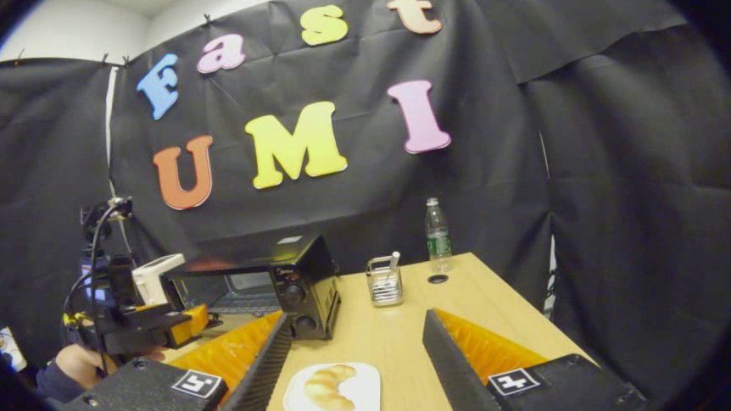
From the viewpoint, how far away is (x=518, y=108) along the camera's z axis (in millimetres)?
839

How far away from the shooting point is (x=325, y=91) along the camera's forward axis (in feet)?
3.15

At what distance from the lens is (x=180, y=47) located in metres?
0.92

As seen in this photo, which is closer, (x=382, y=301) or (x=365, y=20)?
(x=382, y=301)

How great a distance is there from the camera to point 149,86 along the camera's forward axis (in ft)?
3.04

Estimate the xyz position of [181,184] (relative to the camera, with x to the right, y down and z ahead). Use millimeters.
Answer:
(-785, -108, 964)

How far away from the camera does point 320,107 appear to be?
963 millimetres

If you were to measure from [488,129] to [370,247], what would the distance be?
25.55 inches

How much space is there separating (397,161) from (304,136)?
0.36 m

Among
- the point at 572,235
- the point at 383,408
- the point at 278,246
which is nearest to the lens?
the point at 383,408

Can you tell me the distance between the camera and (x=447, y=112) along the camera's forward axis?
89.3 centimetres

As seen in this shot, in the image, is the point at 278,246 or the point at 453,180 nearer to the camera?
the point at 278,246

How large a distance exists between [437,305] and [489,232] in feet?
1.58

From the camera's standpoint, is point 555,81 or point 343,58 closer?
point 555,81

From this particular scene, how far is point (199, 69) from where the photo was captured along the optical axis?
3.075 feet

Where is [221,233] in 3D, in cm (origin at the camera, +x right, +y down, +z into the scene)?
(-57.2, 12.5, 97.3)

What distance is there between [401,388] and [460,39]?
4.048 ft

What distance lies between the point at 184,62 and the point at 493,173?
4.931 ft

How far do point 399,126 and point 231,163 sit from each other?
661 mm

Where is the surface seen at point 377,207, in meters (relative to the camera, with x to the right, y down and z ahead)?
(0.043, 0.007, 0.944)

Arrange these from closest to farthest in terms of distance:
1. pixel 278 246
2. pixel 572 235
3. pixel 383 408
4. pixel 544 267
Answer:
pixel 383 408 < pixel 278 246 < pixel 572 235 < pixel 544 267

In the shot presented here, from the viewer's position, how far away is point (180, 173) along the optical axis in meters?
0.96

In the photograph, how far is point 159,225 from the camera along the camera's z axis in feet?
3.18
